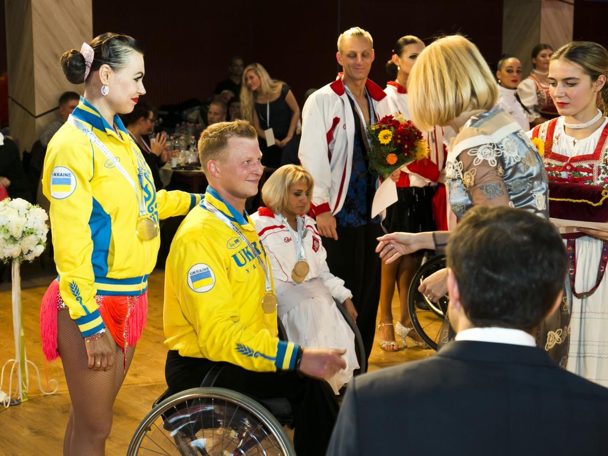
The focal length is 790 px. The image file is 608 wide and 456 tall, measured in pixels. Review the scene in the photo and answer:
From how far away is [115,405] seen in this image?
371 centimetres

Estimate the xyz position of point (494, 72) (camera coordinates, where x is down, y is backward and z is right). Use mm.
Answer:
(-1696, -8613, 2085)

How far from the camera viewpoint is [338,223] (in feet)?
13.1

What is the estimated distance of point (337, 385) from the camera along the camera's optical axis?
3590mm

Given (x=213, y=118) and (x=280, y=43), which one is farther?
(x=280, y=43)

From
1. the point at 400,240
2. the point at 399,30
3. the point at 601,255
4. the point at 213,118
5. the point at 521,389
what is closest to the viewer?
the point at 521,389

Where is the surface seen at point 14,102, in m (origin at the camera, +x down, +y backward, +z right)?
(-1.18, -7.39, -2.72)

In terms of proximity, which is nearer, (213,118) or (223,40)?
(213,118)

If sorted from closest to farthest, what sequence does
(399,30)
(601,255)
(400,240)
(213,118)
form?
(400,240) < (601,255) < (213,118) < (399,30)

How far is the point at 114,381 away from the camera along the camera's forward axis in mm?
2370

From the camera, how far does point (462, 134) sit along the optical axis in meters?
2.16

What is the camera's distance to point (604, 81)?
294cm

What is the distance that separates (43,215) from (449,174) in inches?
91.5

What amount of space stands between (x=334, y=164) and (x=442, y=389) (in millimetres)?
2864

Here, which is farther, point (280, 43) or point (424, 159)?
point (280, 43)

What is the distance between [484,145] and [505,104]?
4827 millimetres

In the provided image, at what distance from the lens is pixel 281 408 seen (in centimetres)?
247

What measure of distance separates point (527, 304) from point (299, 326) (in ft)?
7.80

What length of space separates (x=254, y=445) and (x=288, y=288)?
1.33 meters

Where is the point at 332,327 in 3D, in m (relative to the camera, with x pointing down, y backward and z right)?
(0.44, -3.52, 0.13)

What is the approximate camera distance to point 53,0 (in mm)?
7024

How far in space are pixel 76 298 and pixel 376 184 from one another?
6.97ft

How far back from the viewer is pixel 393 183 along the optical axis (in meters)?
3.98
